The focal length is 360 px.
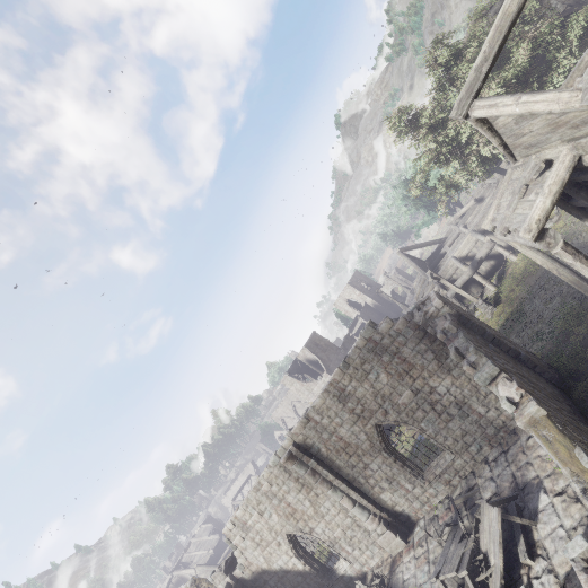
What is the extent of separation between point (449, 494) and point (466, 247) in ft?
55.9

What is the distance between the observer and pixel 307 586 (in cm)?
2009

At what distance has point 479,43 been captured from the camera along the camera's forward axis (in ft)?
61.9

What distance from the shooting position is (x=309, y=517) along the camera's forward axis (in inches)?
747

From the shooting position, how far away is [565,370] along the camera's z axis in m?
14.0

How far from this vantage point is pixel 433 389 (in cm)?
1562

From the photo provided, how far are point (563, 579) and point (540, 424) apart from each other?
12.2 ft

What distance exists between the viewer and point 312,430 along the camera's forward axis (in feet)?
58.2

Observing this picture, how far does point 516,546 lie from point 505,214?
1028 centimetres

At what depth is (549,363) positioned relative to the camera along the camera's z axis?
15.1 metres

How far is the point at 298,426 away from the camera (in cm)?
1774

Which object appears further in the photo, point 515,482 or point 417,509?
point 417,509

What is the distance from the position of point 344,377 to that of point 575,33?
18437 millimetres

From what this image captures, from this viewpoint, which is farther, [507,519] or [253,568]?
[253,568]

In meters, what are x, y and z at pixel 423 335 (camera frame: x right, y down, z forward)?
(5.38, 1.68, 15.25)

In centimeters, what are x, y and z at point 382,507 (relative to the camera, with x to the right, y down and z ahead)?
(413, 996, 1768)

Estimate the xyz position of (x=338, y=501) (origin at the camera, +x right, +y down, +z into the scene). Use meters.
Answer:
(2.10, 9.87, 17.91)

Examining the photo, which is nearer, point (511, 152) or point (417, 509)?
point (511, 152)

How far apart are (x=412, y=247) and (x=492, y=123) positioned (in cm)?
2377

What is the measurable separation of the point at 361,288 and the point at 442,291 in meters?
39.8

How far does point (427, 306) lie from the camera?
1486 cm

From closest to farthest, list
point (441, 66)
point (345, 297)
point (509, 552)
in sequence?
point (509, 552)
point (441, 66)
point (345, 297)

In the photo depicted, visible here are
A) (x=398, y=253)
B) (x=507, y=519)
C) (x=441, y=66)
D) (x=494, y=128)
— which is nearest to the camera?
(x=494, y=128)
